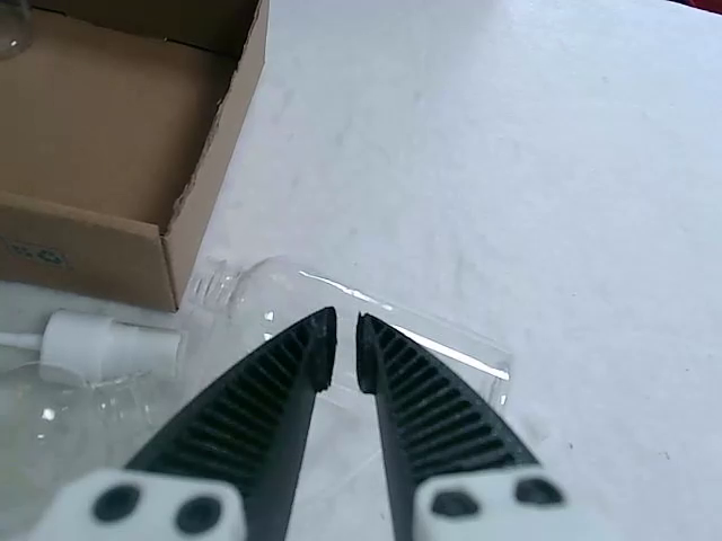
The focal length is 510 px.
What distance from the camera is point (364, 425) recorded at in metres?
0.186

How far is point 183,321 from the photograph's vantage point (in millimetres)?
190

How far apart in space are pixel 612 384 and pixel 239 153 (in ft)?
0.636

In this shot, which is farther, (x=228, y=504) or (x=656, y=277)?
(x=656, y=277)

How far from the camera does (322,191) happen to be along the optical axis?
0.776 ft

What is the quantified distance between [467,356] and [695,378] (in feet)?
0.354

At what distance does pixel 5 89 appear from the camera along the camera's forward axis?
226mm

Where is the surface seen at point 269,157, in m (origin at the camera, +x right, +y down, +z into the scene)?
(-0.049, -0.054, 0.240)

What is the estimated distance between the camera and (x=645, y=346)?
0.757 ft

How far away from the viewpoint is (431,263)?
22.9 centimetres

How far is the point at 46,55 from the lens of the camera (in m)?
0.241

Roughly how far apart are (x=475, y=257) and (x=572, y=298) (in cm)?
4.8

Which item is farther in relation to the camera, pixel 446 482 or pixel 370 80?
pixel 370 80

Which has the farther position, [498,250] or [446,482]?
[498,250]

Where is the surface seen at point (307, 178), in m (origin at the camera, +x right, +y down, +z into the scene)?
(-0.031, -0.043, 0.238)

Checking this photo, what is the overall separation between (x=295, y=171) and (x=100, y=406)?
4.99 inches

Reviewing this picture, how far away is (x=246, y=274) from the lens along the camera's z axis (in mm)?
205
